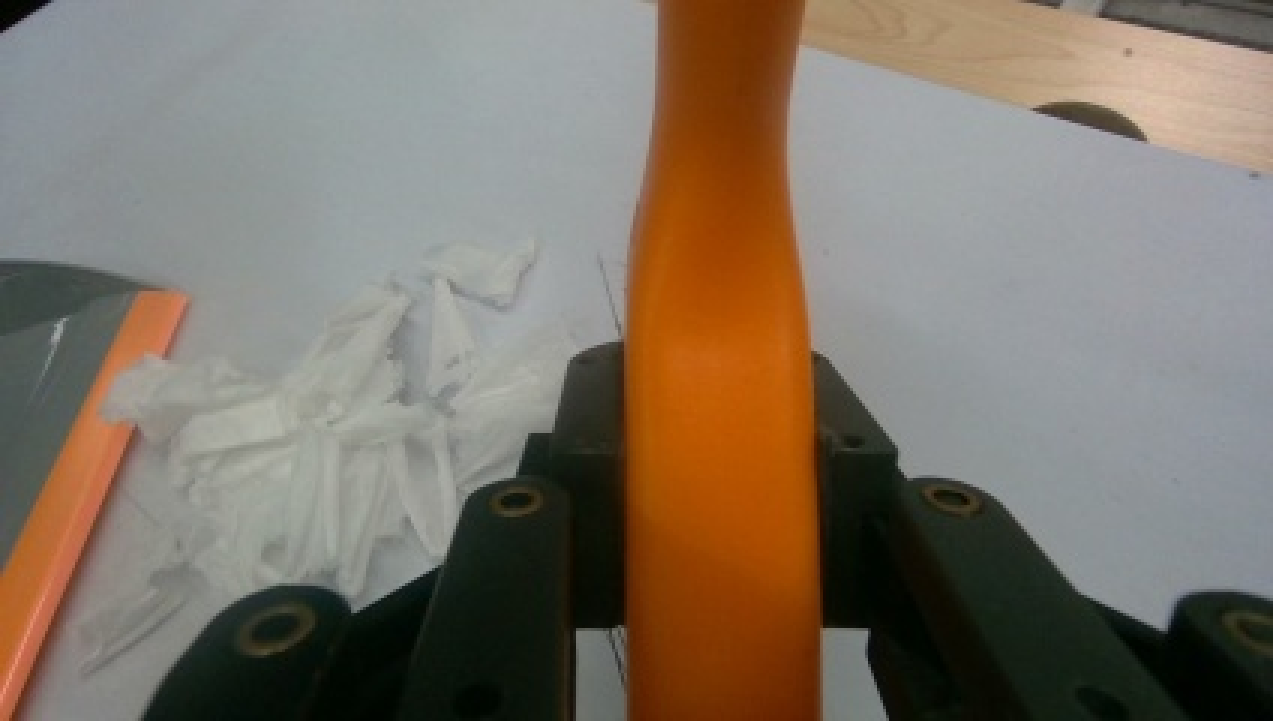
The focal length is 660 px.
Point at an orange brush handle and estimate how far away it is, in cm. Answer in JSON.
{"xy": [722, 491], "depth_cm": 7.5}
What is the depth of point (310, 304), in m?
0.246
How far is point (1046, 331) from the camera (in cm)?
20.2
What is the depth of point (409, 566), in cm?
19.1
